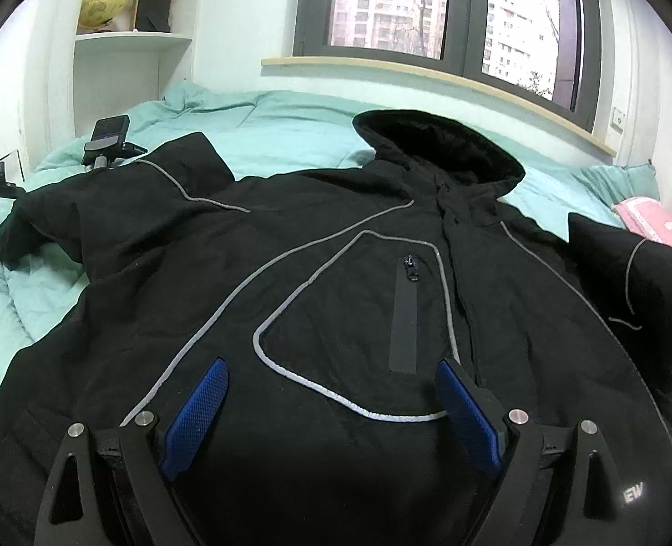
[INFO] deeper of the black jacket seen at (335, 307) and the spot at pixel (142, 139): The spot at pixel (142, 139).
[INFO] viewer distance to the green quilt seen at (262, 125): 631 mm.
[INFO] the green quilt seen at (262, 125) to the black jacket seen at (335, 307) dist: 642 mm.
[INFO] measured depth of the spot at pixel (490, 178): 406 mm.
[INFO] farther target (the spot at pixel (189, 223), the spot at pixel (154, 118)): The spot at pixel (154, 118).
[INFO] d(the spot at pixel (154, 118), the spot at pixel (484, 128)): 1078 mm.
